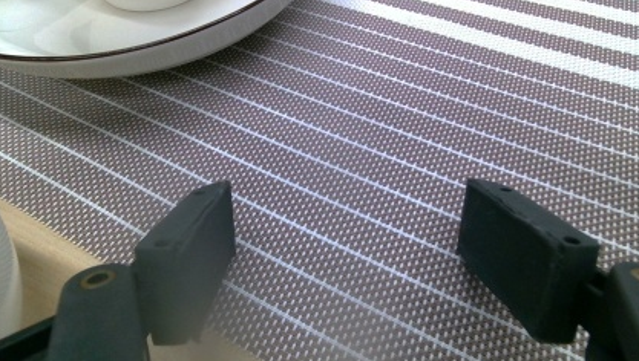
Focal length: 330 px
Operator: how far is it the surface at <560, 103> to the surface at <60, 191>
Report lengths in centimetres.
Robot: 19.2
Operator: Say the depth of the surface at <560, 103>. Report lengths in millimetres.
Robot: 133
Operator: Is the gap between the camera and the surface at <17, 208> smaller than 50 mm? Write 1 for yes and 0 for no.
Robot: 0
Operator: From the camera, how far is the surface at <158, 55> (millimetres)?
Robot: 111
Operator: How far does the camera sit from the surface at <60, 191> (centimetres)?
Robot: 11.6
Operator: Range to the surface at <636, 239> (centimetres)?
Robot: 10.5
